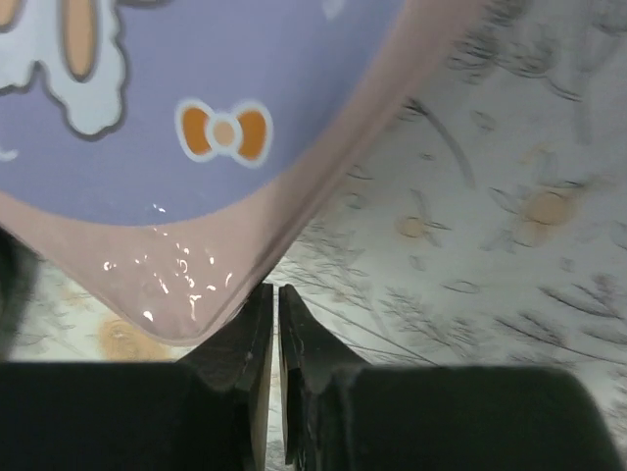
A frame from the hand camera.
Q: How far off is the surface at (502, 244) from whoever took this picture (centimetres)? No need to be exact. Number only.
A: 15
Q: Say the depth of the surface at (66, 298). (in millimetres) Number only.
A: 217
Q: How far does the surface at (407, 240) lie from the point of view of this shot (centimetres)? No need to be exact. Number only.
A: 16
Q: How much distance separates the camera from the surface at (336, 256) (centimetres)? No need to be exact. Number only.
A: 17
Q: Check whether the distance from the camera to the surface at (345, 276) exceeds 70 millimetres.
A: Yep.
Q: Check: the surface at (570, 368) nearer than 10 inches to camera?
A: Yep.
